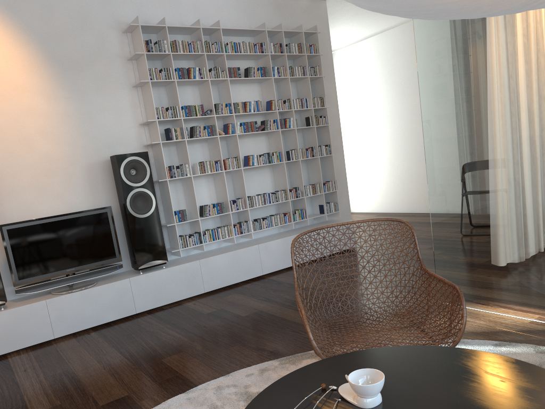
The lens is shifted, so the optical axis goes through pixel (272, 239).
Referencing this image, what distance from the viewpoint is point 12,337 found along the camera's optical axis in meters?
3.41

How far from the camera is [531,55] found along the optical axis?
2.40 metres

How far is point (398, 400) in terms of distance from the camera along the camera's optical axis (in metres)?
1.17

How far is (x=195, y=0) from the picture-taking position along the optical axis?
4440 mm

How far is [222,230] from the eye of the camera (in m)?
4.50

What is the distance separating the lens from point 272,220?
15.9ft

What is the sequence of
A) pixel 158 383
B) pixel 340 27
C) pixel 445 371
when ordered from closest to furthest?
pixel 445 371
pixel 158 383
pixel 340 27

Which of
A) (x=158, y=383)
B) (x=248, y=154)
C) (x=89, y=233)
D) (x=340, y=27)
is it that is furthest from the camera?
(x=340, y=27)

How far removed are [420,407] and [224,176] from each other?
3579 mm

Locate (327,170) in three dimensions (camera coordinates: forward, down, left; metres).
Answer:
(5.34, -0.79, -0.62)

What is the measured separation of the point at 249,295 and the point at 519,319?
2101 millimetres

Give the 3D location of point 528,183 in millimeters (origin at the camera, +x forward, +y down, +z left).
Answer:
(2543, -305, -1385)

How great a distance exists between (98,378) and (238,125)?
2.70 metres

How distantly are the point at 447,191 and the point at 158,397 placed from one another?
82.3 inches

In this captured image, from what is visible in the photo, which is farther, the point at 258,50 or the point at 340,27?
the point at 340,27

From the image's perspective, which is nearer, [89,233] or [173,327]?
[173,327]

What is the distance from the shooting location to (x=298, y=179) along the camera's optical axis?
5048 millimetres

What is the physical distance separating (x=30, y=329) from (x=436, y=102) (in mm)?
3227

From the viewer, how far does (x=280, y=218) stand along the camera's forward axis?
4885mm

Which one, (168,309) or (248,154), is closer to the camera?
(168,309)

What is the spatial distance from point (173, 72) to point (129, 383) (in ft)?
8.93

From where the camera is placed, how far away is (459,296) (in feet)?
6.72

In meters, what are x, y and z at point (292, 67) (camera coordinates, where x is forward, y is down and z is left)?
(4.86, -1.78, -0.21)
